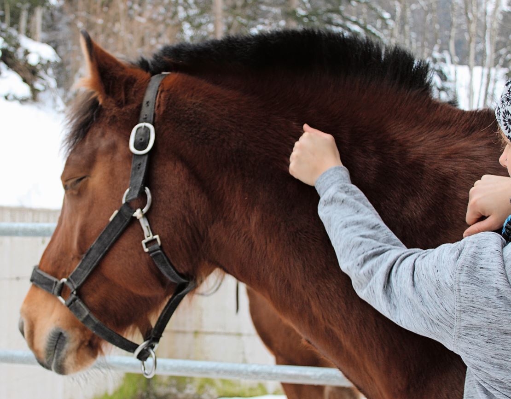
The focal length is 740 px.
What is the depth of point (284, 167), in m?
1.17
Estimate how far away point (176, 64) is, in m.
1.30
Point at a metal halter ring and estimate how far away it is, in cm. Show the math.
Pixel: (143, 362)
Edges: (145, 341), (149, 377)
Size in pixels = sqrt((149 - 145)^2 + (377 - 341)^2) = 36 px
Actual size ≈ 6.6 cm
Distance = focal length * actual size / size in pixels = 740 * 6.6 / 36 = 135.7 cm
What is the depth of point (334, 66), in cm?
124.0
